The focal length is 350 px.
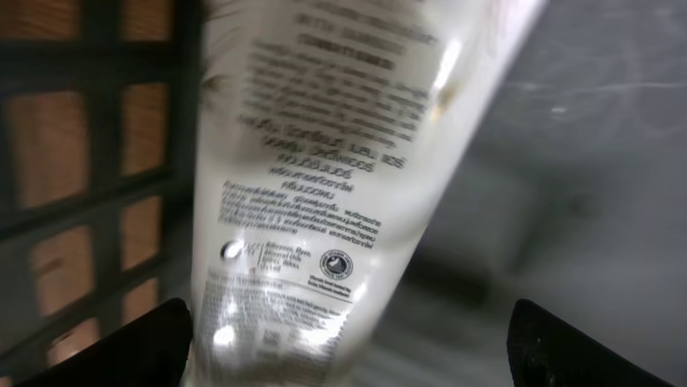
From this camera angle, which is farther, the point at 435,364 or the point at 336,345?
the point at 435,364

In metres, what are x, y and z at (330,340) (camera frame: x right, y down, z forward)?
(-0.003, 0.037, 0.088)

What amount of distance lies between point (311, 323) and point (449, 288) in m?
0.05

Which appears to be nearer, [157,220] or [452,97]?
[452,97]

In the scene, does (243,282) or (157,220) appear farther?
(157,220)

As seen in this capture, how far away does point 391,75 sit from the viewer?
0.222 ft

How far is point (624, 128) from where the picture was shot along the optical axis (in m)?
0.09

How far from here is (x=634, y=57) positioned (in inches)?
3.10

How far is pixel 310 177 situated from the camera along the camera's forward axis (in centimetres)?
7.6

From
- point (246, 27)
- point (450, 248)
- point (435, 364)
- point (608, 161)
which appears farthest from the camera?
point (435, 364)

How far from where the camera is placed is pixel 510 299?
4.36 inches

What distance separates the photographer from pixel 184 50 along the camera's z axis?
0.09m

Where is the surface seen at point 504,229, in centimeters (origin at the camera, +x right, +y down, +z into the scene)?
(4.8, 1.0, 10.3)

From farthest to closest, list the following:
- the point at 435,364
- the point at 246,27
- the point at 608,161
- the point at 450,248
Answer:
the point at 435,364
the point at 450,248
the point at 608,161
the point at 246,27

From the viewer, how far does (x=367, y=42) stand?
0.215ft

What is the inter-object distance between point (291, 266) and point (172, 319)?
0.03 metres

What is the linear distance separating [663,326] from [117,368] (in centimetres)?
14.2

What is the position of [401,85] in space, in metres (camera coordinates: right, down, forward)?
(0.011, -0.021, 0.068)

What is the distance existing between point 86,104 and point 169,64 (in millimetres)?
22

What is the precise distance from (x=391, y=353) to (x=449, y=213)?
63mm

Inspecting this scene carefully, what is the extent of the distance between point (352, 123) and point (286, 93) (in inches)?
0.57

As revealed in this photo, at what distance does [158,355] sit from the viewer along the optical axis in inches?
3.22

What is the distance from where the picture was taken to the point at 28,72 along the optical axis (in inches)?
2.49
